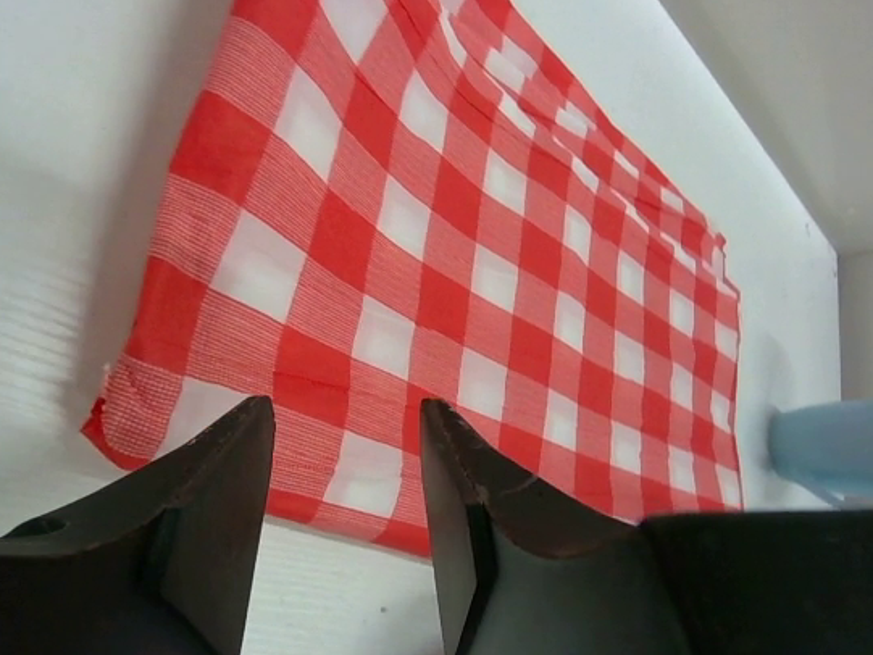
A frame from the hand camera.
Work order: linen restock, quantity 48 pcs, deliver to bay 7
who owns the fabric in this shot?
The photo doesn't show who owns it.
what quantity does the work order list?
The work order lists 48 pcs.
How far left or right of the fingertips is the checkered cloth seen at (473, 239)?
5.0 cm right.
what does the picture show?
A red and white checkered cloth lies on a white surface in front of two black gripper fingers, with part of a light blue object at the right edge.
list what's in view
checkered cloth, white surface, black gripper fingers, light blue object
